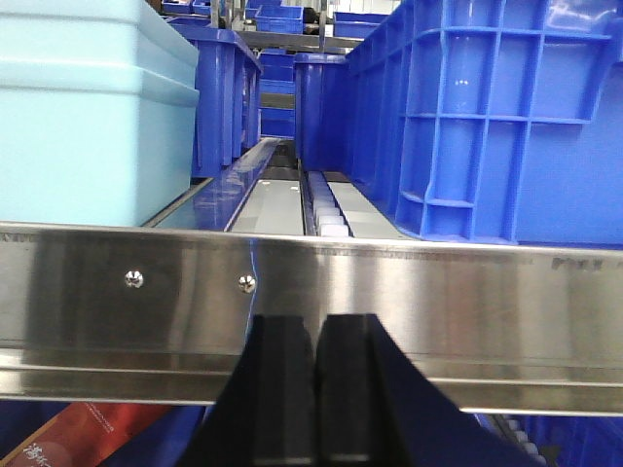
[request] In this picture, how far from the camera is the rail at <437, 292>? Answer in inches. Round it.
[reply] Around 10 in.
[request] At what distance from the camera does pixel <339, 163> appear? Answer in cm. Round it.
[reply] The camera is 74 cm from pixel <339, 163>.
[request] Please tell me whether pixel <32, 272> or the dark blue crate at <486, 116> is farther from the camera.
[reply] The dark blue crate at <486, 116> sits farther back.
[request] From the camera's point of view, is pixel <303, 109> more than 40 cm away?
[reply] Yes
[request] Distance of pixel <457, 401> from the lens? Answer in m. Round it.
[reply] Roughly 0.26 m.
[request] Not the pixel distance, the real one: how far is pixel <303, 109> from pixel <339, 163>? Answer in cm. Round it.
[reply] I'd say 10 cm.
